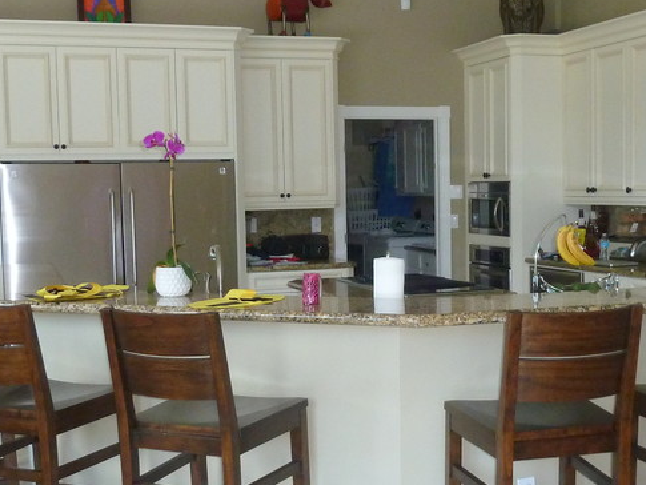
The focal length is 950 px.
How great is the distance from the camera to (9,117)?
612 centimetres

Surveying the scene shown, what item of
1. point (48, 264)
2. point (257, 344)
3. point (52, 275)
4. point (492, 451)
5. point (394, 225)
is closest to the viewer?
point (492, 451)

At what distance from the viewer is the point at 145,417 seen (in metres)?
3.09

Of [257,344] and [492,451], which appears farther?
[257,344]

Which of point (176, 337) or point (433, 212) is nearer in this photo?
point (176, 337)

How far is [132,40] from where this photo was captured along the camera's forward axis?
20.3 ft

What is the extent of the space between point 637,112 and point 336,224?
2.41 m

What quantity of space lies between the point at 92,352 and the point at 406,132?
13.0 feet

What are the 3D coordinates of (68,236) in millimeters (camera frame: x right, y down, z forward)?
(-1542, -39, 6039)

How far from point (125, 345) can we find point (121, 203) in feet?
10.7

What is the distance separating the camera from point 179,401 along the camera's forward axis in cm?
320

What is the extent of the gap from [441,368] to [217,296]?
93 centimetres

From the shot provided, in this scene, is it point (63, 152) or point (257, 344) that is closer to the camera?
point (257, 344)

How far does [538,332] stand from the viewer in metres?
2.61

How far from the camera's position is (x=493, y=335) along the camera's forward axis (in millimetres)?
3235

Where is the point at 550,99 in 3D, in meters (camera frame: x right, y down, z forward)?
(1.61, -1.01, 6.58)

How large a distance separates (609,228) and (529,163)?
0.75m

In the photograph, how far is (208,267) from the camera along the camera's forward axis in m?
6.19

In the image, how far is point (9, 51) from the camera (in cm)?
608

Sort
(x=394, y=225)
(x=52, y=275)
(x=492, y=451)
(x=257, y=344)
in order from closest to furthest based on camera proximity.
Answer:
1. (x=492, y=451)
2. (x=257, y=344)
3. (x=52, y=275)
4. (x=394, y=225)

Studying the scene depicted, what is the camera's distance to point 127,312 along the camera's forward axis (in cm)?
290

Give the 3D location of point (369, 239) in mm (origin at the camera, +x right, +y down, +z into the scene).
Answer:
(358, -26, 7220)

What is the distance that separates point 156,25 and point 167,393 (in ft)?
12.4
